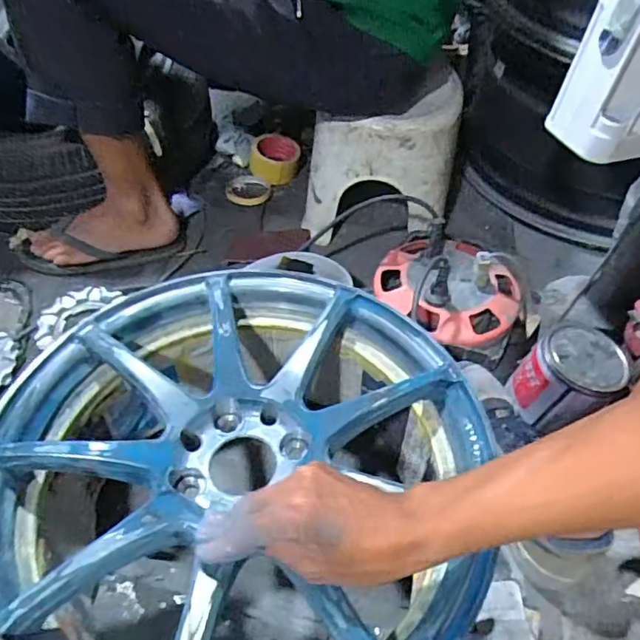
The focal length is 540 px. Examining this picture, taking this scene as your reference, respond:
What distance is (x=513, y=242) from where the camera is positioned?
965 millimetres

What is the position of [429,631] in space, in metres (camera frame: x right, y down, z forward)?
(0.078, 0.220, 0.380)

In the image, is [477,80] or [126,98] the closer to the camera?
[126,98]

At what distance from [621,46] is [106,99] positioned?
0.652 metres

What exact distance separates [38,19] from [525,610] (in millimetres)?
883

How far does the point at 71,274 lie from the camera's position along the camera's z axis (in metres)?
0.806

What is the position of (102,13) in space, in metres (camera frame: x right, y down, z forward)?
(-0.271, -0.382, 0.670)

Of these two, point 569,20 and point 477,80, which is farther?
point 477,80

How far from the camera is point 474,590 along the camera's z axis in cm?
38.8

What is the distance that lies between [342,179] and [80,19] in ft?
1.303

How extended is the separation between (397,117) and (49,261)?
0.562 m

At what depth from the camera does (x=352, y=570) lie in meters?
0.356

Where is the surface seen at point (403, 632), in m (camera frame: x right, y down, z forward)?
(0.062, 0.234, 0.402)

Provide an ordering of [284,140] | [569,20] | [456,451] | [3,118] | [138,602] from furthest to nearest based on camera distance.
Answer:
[284,140] → [569,20] → [3,118] → [138,602] → [456,451]

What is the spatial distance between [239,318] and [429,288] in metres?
0.264

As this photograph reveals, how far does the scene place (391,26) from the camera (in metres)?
0.622

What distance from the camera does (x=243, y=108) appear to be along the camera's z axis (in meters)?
1.033

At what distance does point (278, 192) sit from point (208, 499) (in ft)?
2.100

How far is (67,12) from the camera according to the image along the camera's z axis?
0.662m

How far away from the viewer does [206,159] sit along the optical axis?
971 mm

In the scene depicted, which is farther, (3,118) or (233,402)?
(3,118)

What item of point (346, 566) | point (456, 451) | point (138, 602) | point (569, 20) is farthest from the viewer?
point (569, 20)

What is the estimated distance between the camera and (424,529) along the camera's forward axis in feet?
1.149
